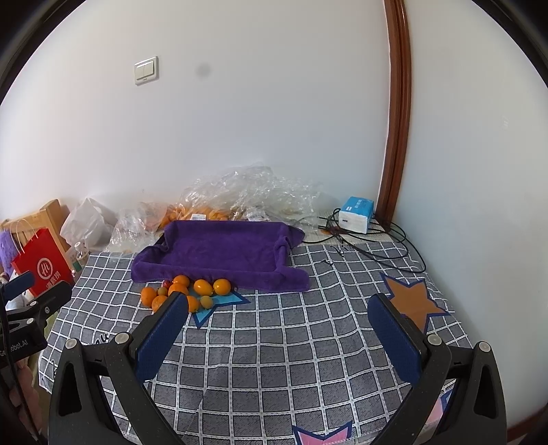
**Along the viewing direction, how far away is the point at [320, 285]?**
416 millimetres

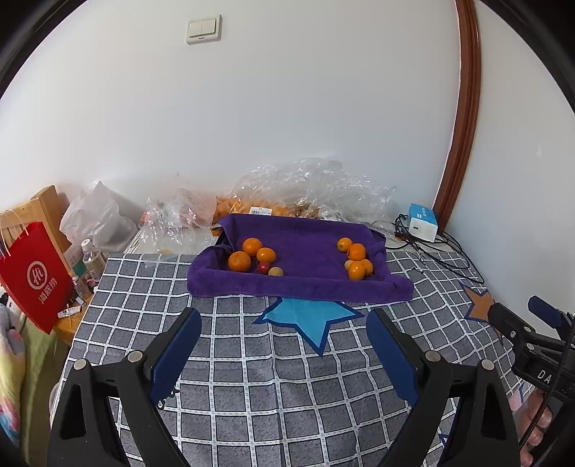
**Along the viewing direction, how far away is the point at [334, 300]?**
359 millimetres

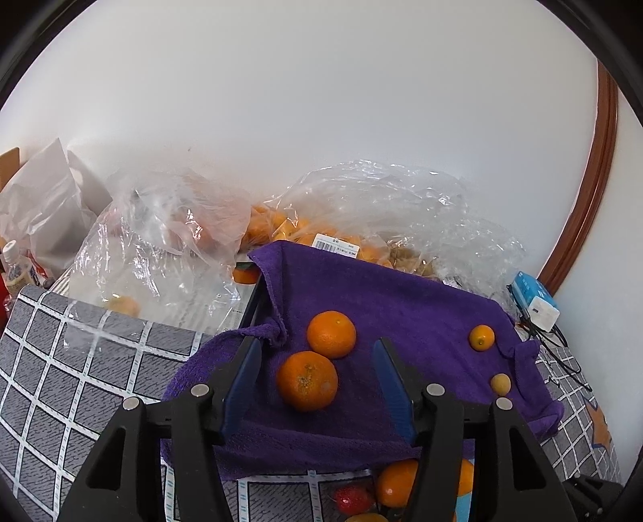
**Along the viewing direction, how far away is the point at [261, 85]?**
265 millimetres

